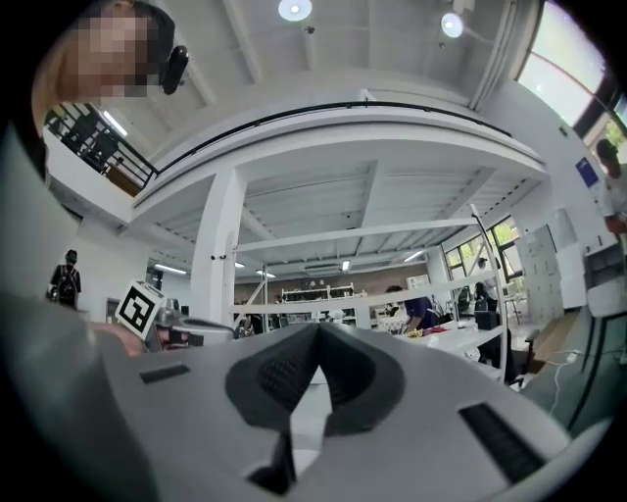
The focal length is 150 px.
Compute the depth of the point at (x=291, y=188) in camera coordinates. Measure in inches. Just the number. 74
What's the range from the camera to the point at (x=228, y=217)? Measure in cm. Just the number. 107
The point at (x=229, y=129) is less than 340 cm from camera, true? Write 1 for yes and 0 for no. 1
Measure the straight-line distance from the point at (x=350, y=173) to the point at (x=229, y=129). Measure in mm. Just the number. 2056
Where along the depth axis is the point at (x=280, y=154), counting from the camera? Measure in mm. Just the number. 1112
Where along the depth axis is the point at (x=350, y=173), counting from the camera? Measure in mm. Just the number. 1715
